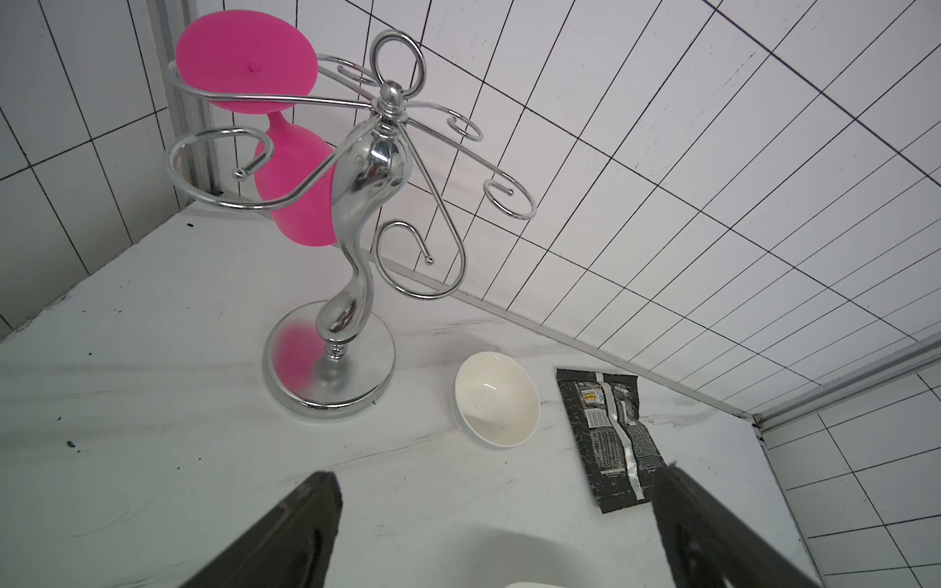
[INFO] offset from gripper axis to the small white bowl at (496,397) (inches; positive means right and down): 0.5, 9.4
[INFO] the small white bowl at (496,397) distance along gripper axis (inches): 11.4
